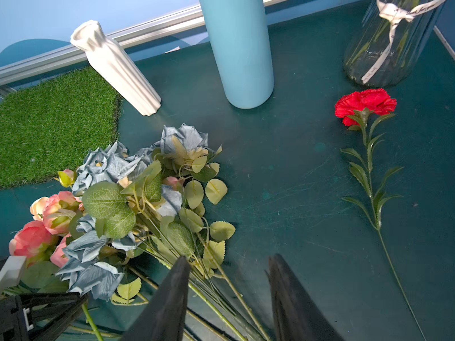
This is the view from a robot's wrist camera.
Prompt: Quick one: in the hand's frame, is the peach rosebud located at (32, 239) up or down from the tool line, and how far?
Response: 184 millimetres down

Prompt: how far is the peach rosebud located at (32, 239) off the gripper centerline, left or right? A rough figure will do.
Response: 348 millimetres to the left

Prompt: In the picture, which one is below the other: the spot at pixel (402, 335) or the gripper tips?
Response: the spot at pixel (402, 335)

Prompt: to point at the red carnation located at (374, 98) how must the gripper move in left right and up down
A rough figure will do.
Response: 214 millimetres to the right, 40 millimetres up

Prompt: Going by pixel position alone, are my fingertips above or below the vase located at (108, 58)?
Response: below

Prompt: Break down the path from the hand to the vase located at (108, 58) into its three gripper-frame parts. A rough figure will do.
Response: 201 millimetres to the left, 88 millimetres up, 299 millimetres forward

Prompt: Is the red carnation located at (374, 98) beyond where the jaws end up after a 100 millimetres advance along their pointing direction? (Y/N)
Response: Y

